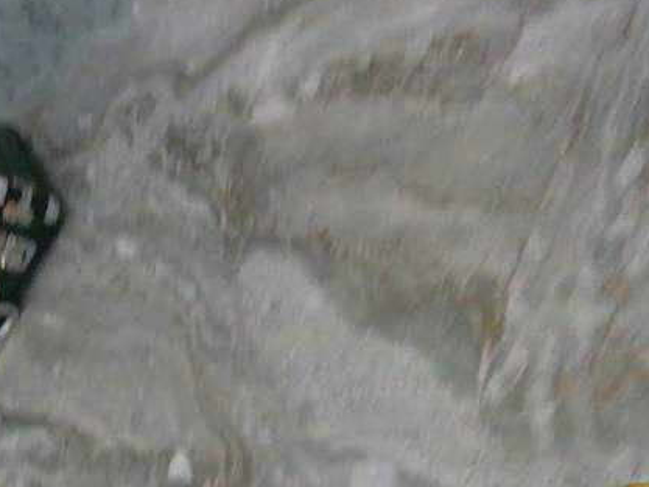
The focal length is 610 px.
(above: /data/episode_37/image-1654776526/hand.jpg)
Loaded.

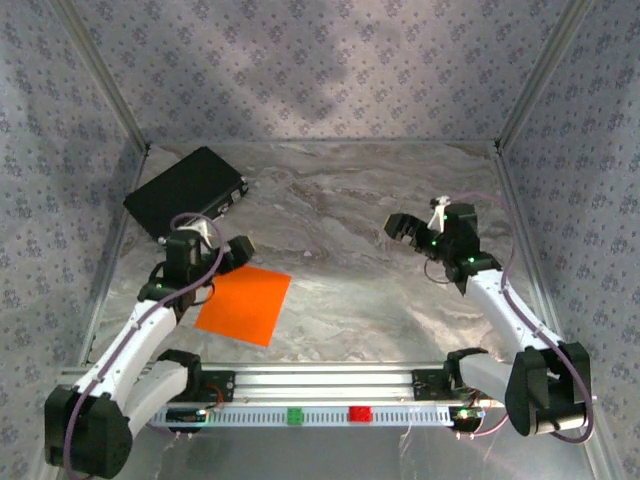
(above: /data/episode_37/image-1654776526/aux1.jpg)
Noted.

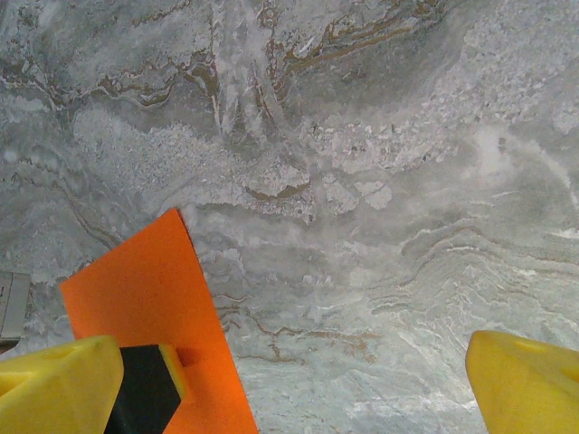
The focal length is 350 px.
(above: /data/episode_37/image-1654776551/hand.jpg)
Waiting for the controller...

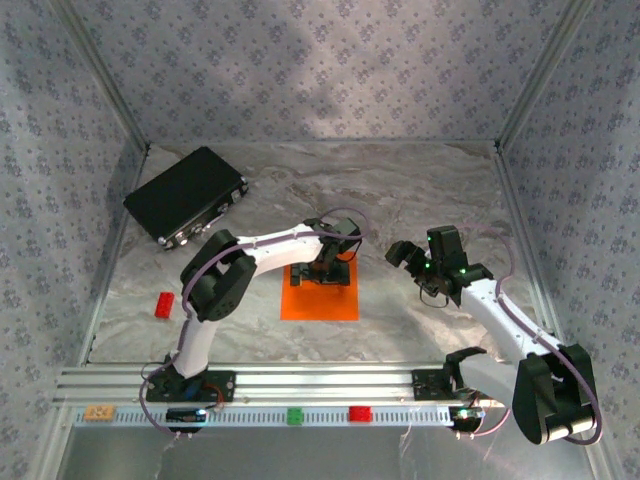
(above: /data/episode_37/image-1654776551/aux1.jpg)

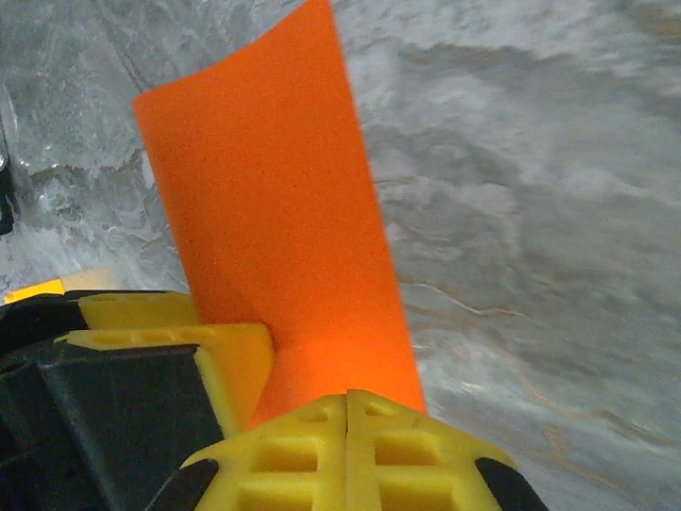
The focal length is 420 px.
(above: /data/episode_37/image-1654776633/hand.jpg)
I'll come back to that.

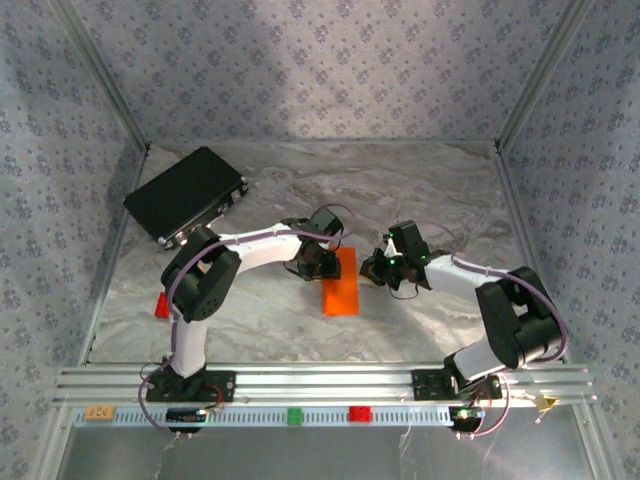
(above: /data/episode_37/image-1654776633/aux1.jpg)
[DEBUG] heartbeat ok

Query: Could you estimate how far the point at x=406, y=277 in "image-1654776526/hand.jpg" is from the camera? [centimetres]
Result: 28.0 cm.
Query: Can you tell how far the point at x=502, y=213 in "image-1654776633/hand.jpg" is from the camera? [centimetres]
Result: 8.8 cm.
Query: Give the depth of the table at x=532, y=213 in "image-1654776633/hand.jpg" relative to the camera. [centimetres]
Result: 8.4 cm.
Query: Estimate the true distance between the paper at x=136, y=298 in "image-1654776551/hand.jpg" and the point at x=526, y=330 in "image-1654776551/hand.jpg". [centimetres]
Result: 24.3 cm.
